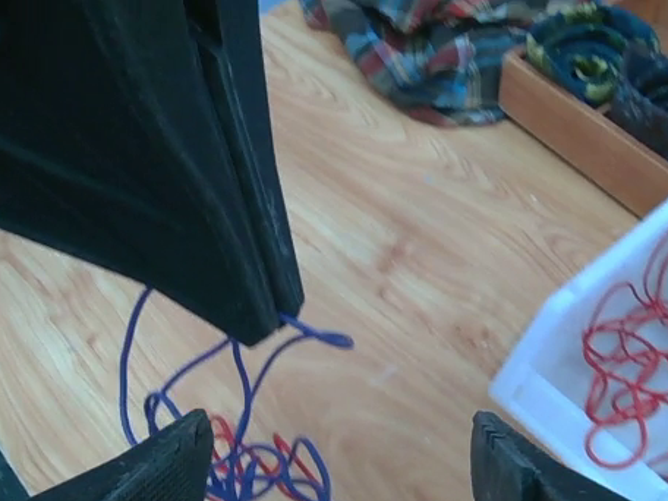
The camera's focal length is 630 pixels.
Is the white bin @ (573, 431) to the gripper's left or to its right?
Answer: right
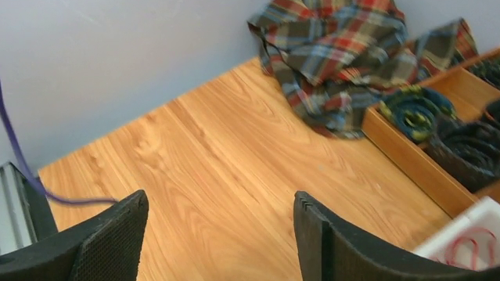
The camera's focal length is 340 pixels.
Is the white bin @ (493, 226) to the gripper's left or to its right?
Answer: right
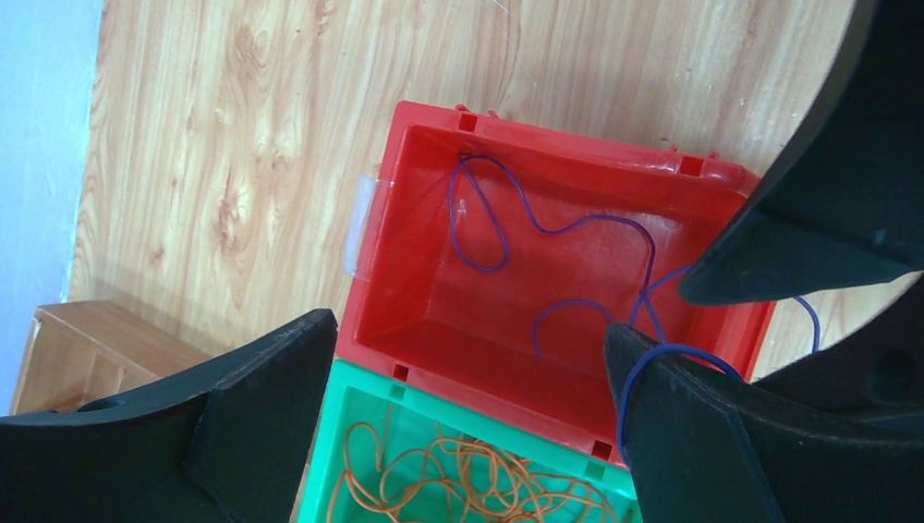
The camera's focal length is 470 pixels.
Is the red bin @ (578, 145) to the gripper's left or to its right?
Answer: right
